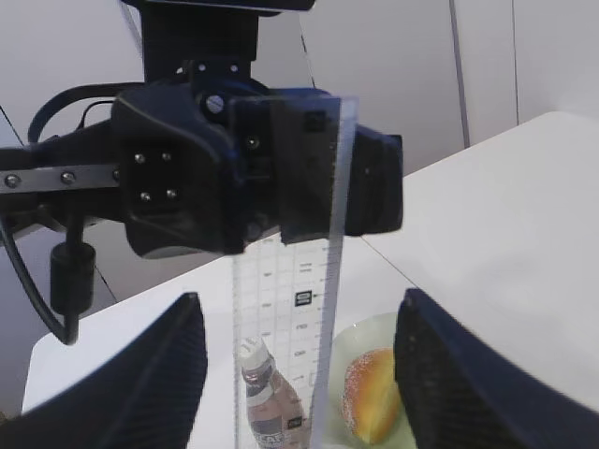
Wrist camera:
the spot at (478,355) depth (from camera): 8.5 cm
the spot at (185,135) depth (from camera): 17.2 cm
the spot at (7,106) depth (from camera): 108.9 cm
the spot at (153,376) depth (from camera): 8.2 cm
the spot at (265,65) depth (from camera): 123.0 cm
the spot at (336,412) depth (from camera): 51.6 cm
